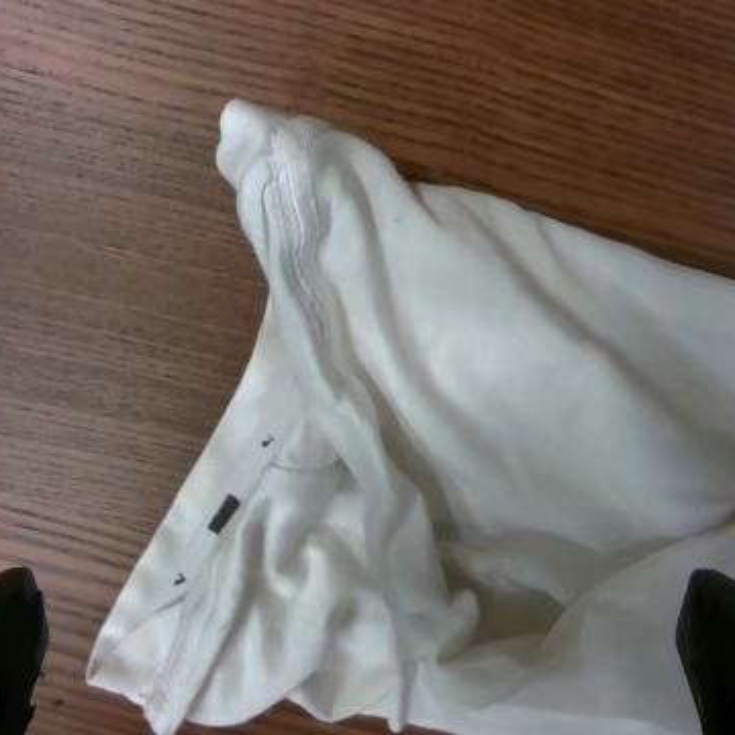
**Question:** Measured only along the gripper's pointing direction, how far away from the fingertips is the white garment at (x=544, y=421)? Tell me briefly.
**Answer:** Roughly 85 mm.

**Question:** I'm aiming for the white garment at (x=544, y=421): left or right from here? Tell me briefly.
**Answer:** That's right.

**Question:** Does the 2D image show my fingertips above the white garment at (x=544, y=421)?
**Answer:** No.

